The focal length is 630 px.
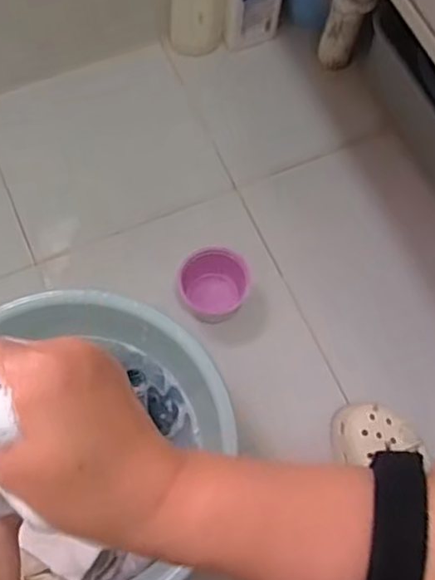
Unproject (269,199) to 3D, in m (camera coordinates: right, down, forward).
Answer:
(0.071, -0.125, 0.898)

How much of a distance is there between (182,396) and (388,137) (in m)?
0.49

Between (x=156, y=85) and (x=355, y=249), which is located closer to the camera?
(x=355, y=249)

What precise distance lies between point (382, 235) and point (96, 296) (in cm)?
41.1

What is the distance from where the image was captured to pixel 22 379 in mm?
236

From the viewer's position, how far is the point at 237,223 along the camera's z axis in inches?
34.77

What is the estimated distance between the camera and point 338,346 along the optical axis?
32.54 inches

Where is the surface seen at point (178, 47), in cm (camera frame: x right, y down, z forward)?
(-5.9, -35.9, 97.9)

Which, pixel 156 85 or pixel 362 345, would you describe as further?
pixel 156 85

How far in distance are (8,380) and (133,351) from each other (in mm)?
514

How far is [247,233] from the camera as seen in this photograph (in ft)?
2.87

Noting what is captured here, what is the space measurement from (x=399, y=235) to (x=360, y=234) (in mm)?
77

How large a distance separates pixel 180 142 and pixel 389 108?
12.05 inches

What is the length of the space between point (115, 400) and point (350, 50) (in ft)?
2.73

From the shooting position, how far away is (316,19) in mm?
972

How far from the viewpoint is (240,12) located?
94.3 cm

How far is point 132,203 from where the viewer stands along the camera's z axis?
901 mm

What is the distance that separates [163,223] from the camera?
0.88 m

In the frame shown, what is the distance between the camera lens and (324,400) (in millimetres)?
808

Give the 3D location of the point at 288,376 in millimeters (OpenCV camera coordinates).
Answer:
(92, 112, 814)
